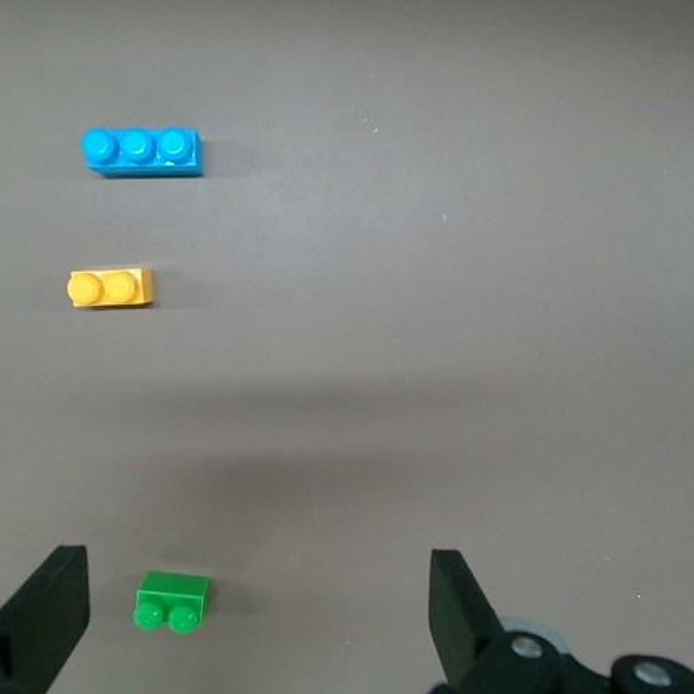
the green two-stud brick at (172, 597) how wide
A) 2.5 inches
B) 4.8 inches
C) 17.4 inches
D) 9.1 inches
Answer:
A) 2.5 inches
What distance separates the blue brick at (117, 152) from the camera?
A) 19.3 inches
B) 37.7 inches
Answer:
A) 19.3 inches
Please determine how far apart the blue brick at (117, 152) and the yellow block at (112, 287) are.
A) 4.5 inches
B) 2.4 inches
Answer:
A) 4.5 inches
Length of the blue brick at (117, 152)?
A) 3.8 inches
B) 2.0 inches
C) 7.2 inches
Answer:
A) 3.8 inches
